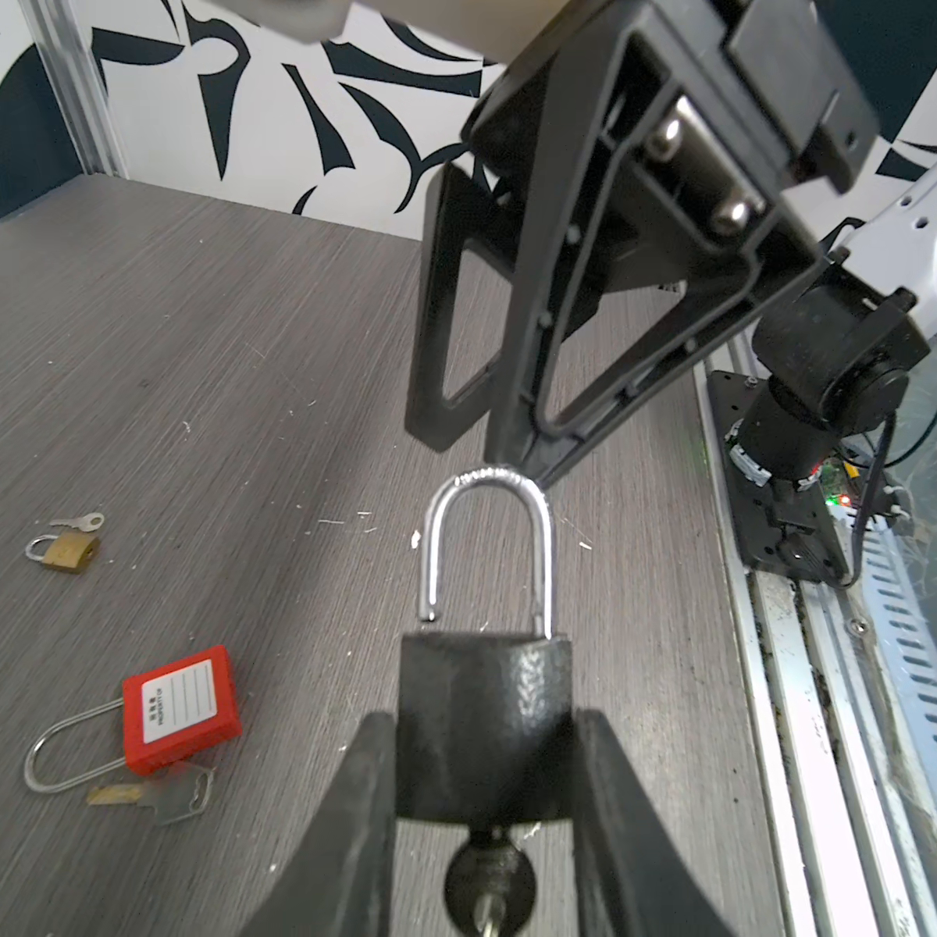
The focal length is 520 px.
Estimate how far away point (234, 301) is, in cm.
49.6
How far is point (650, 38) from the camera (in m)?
0.09
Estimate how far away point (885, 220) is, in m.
0.31
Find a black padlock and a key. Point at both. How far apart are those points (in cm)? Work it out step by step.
Black padlock: at (486, 696), depth: about 9.0 cm
Key: at (489, 888), depth: about 8.7 cm
Gap across the image: about 2.8 cm
Depth gap = 9.0 - 8.7 = 0.3 cm
Straight-line distance = sqrt(gap across the image^2 + depth gap^2) = sqrt(2.8^2 + 0.3^2) = 2.8 cm
